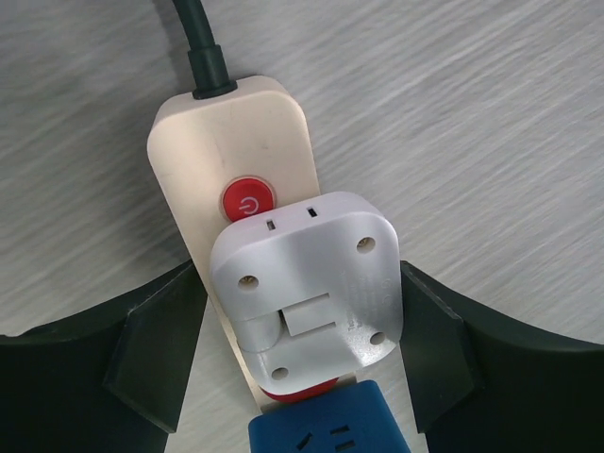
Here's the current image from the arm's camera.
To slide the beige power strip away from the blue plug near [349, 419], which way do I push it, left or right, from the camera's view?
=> left
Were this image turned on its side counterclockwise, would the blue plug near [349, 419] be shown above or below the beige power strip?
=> above
